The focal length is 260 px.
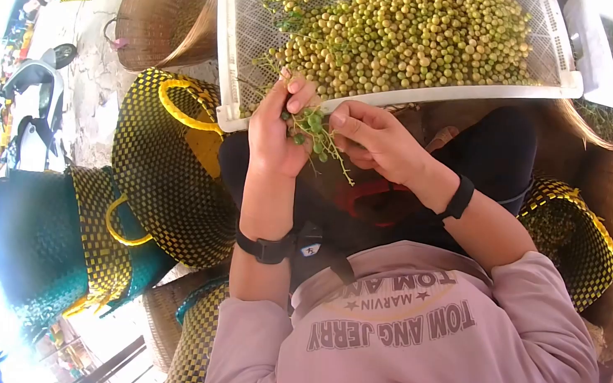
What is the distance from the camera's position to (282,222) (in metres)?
0.314

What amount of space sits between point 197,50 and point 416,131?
0.835 m

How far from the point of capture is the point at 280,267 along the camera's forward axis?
1.113 feet

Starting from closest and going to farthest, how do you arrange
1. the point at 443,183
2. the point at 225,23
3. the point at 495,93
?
1. the point at 443,183
2. the point at 495,93
3. the point at 225,23

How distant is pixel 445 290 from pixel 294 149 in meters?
0.223

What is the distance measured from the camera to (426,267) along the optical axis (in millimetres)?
324

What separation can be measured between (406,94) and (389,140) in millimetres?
223

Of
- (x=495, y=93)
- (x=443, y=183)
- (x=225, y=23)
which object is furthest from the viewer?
(x=225, y=23)

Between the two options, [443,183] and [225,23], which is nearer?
[443,183]

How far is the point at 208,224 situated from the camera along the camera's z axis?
1.031 meters

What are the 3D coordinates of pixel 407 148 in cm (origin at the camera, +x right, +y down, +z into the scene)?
(10.6, -4.5, 25.3)

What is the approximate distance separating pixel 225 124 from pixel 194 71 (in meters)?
0.874

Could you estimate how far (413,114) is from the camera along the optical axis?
78.9 centimetres

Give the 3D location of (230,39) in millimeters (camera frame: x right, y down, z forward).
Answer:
(-193, -352, 511)

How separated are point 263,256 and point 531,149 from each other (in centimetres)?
53.9

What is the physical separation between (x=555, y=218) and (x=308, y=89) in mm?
1131

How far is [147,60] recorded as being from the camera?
829 millimetres

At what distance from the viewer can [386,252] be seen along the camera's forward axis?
1.188 feet

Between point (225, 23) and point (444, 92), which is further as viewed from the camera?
point (225, 23)

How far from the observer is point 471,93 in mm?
375

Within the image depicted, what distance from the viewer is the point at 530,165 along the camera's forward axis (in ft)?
1.190

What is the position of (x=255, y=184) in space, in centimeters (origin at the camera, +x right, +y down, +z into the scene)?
(-5.8, -0.7, 28.7)
